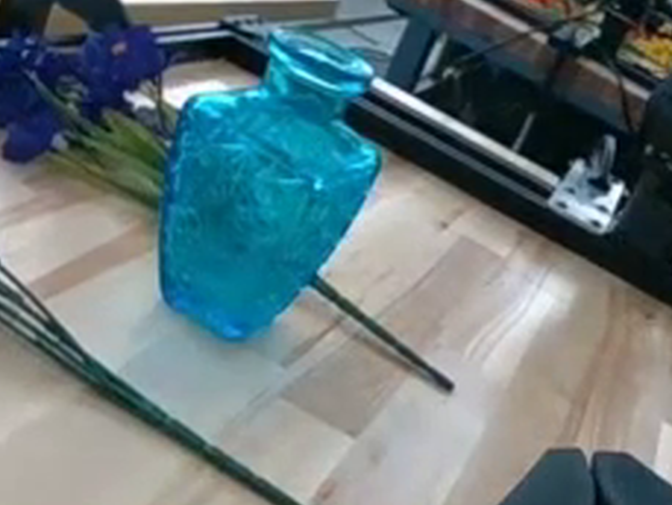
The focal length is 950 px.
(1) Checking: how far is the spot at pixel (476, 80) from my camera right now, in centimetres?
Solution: 194.5cm from the camera.
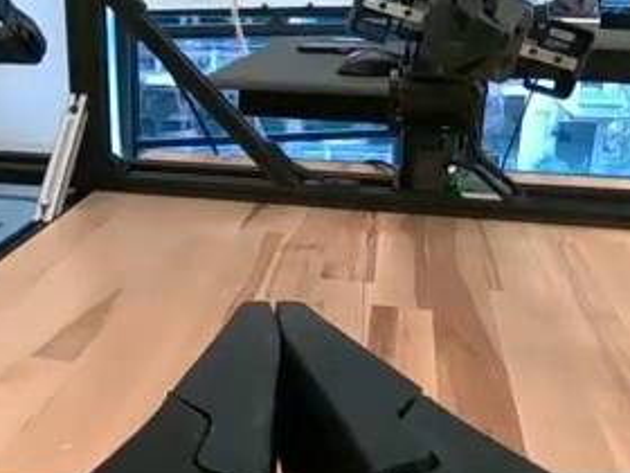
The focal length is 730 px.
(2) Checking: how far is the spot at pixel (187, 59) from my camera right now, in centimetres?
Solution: 75.2cm from the camera.
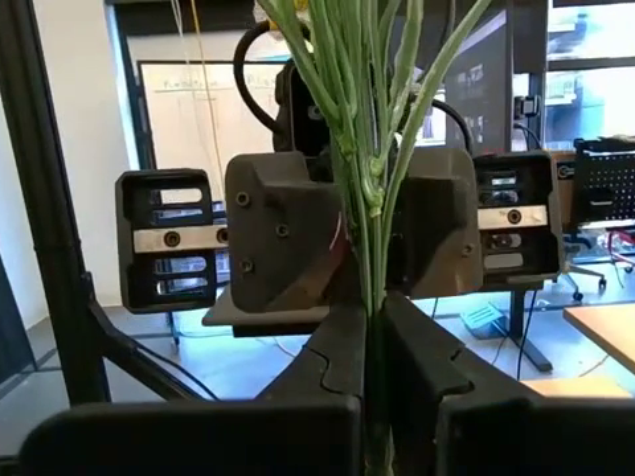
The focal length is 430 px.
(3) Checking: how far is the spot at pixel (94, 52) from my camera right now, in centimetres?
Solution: 303.4cm from the camera.
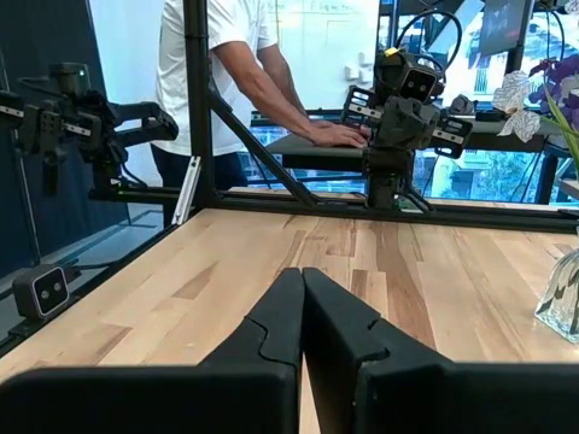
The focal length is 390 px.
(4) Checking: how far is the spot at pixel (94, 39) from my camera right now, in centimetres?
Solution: 258.8cm from the camera.
